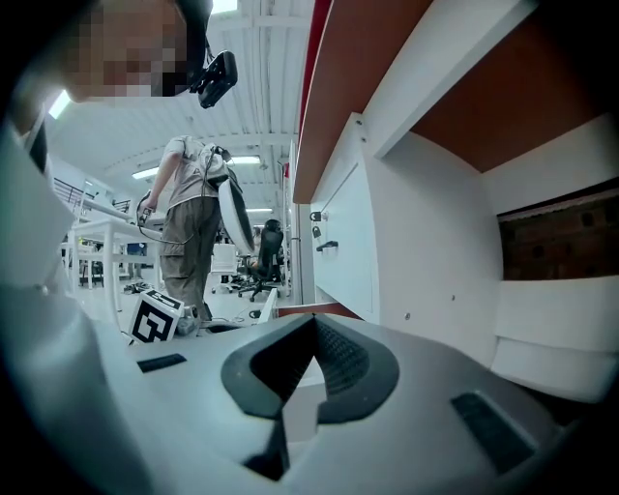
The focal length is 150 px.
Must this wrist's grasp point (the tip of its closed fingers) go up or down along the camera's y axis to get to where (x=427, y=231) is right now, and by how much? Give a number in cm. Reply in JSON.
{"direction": "up", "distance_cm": 6.8}

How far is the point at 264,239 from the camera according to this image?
2.02 meters

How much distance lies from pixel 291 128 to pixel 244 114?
2.810ft

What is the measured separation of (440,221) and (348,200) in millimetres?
132

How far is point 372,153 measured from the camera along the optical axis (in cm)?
15.1

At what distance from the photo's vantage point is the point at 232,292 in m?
2.32

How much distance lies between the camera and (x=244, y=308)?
1.56 metres

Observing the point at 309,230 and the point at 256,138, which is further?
the point at 256,138

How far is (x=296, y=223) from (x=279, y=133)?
94.00 inches

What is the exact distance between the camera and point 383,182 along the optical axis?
0.15 meters

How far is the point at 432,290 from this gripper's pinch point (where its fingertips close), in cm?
16.0

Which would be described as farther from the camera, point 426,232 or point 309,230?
point 309,230

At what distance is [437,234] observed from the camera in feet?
0.51

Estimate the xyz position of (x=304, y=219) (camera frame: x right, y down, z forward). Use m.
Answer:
(-0.056, -0.168, 1.021)

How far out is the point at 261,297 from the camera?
2.01 m

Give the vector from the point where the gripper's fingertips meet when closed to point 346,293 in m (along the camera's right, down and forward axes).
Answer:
(0.059, 0.022, 0.106)

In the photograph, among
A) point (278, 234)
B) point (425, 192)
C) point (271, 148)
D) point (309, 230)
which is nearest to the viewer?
point (425, 192)

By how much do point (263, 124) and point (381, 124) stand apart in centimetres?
292.1

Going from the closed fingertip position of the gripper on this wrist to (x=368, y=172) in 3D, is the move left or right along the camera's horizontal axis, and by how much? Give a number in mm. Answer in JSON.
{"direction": "right", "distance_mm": 71}

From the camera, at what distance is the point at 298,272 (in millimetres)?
984

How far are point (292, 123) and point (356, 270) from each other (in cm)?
292.2

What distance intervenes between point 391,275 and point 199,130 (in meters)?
3.50

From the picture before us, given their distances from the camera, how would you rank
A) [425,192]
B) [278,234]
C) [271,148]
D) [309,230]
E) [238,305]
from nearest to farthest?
[425,192]
[309,230]
[238,305]
[278,234]
[271,148]

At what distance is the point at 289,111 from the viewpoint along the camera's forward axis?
1884 millimetres

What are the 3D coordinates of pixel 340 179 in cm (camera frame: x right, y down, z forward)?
(4.6, -10.4, 22.2)

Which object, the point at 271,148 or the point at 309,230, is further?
the point at 271,148

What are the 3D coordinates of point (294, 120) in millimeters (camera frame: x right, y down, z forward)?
(-302, -2115, 2067)
